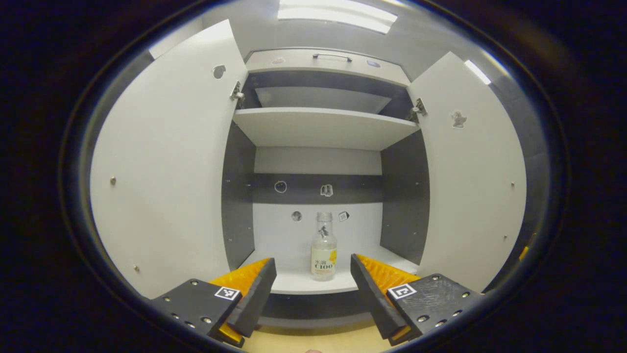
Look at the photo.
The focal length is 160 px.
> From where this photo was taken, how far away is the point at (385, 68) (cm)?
~34.7 centimeters.
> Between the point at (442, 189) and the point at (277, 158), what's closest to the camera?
The point at (442, 189).
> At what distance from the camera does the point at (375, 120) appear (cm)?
~34.8 centimeters.
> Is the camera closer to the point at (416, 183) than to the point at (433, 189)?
No.
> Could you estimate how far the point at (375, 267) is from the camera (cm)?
~11.9 centimeters.
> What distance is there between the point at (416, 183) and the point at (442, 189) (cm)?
~11.4 centimeters.
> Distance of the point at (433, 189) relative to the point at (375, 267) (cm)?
~30.4 centimeters.
